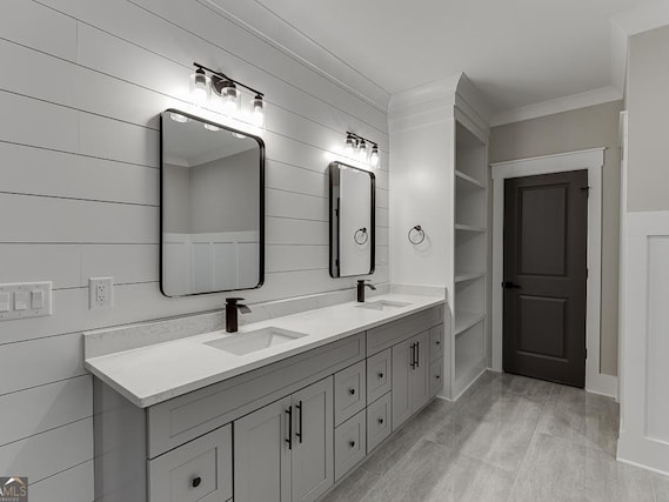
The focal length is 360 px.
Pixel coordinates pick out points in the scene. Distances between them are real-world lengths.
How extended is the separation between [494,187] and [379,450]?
8.94 feet

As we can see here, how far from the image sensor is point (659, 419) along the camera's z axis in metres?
2.08

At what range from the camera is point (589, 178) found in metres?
3.18

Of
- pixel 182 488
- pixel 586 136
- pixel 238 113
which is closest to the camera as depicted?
pixel 182 488

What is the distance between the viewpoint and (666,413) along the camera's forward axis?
2.06 m

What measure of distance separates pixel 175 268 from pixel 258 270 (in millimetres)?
497

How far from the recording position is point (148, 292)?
158 cm

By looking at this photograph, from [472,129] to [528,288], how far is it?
63.3 inches

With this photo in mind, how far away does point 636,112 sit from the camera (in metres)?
2.12

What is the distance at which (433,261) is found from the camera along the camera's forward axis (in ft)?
10.0

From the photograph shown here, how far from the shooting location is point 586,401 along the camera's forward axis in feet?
9.81

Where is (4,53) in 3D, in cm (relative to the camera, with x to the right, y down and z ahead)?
(-113, -67, 120)

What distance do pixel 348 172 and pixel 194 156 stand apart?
1301 mm

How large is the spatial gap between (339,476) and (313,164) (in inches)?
74.1

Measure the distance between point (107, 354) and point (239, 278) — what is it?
72 centimetres

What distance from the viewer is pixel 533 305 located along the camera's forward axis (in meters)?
3.45

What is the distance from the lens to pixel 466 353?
3.72 metres

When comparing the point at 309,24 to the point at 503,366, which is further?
the point at 503,366

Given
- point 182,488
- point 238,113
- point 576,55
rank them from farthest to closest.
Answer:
point 576,55 > point 238,113 > point 182,488

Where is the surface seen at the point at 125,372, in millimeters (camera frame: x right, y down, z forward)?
(-740, 428, 1245)

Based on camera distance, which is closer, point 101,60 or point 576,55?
point 101,60

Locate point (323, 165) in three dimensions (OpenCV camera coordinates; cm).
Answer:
(-8, -62, 255)
